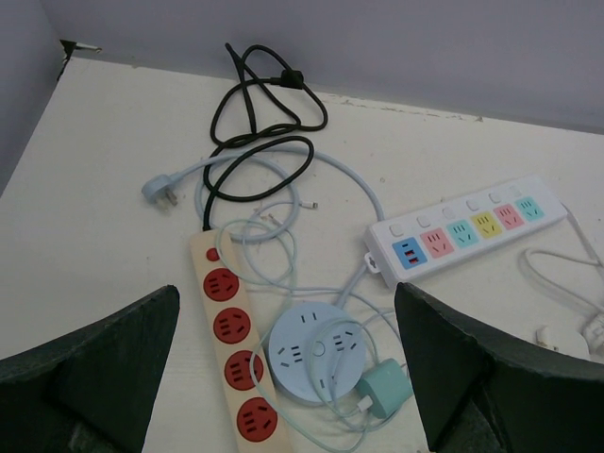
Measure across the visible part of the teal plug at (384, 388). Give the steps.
Physical span ≈ 4.3 cm
Edge pixels: (372, 369), (397, 408)
Span in the image = √((397 - 372)² + (408 - 369)²) = 46 px
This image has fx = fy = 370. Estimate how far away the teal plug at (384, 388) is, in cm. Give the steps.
Depth = focal length · physical span / span in the image = 370 · 4.3 / 46 = 34.6 cm
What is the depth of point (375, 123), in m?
0.574
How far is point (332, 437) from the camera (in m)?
0.359
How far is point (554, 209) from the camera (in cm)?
50.7
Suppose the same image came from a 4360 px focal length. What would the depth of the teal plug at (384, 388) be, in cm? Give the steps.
Depth = focal length · physical span / span in the image = 4360 · 4.3 / 46 = 407.6 cm
